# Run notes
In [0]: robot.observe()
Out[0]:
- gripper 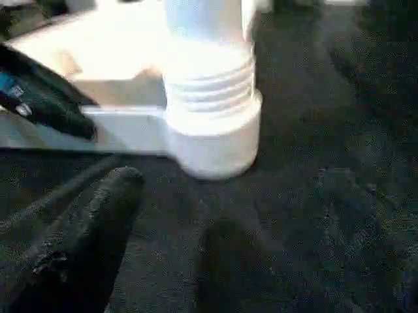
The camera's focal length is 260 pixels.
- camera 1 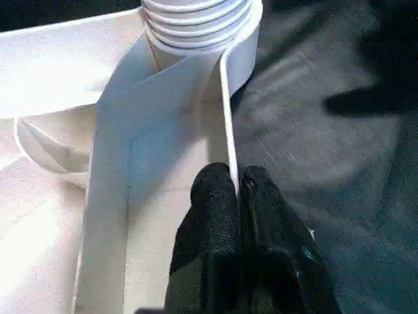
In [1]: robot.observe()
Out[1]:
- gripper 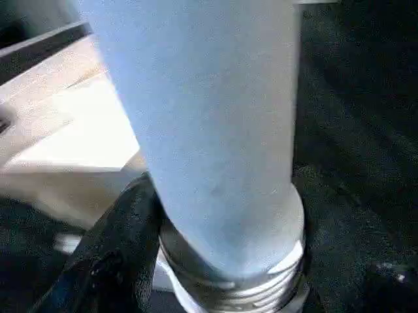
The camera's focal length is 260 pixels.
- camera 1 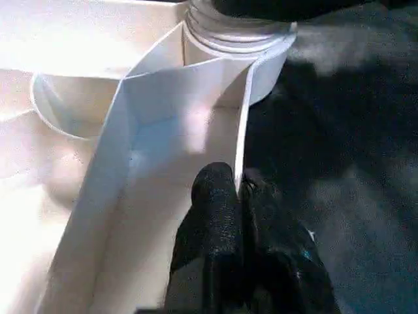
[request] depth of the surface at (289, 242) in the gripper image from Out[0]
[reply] ~114 mm
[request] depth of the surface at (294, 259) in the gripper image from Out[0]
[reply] ~108 mm
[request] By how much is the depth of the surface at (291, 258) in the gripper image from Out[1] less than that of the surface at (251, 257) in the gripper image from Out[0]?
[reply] 33 mm
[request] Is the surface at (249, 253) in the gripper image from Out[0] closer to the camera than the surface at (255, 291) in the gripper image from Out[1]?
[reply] no
